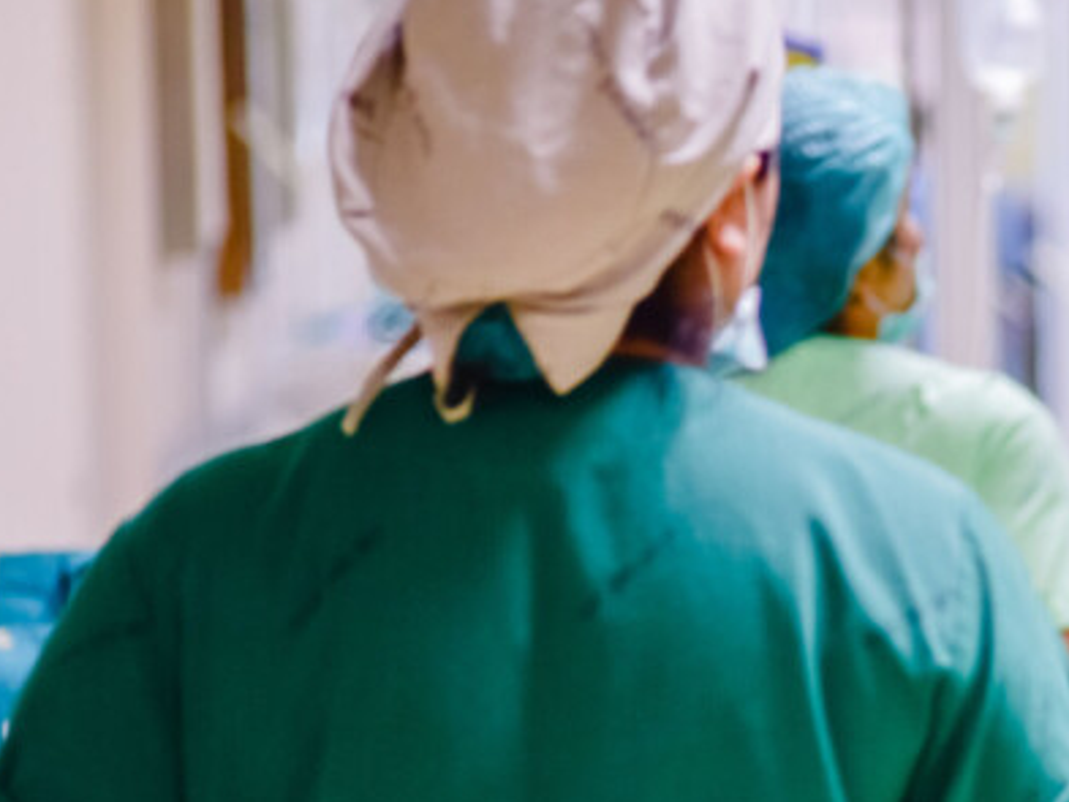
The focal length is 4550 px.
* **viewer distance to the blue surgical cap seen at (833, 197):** 13.9 feet
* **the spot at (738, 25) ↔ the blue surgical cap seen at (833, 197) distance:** 4.3 feet
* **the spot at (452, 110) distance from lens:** 9.4 feet
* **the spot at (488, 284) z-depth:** 9.5 feet
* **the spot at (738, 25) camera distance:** 9.6 feet
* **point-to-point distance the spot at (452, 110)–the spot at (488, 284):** 0.4 feet
